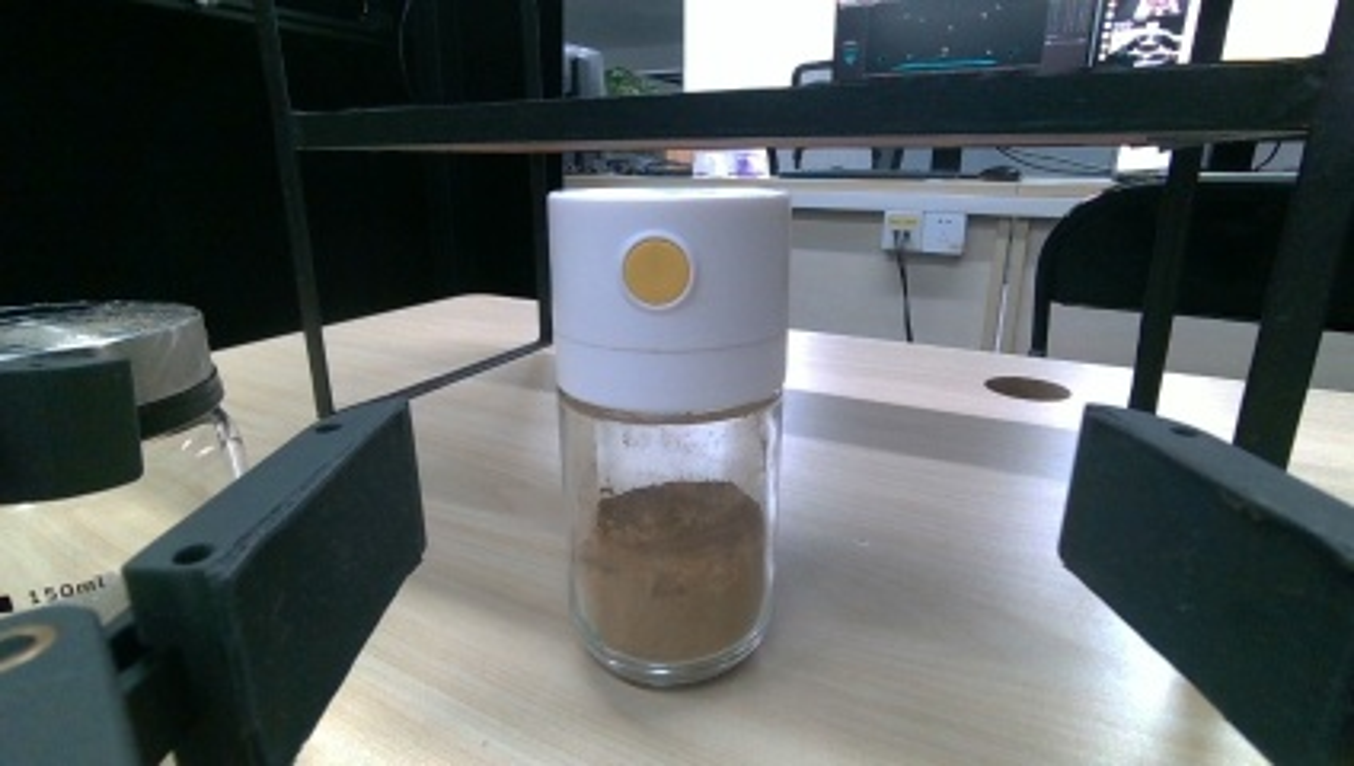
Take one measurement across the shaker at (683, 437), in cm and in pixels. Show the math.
Actual size: about 5.7 cm
Opposite edges: (560, 437), (777, 437)
Size in pixels = 777 - 560 = 217 px
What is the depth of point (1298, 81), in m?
0.166
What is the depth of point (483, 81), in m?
1.611
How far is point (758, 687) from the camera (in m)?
0.198
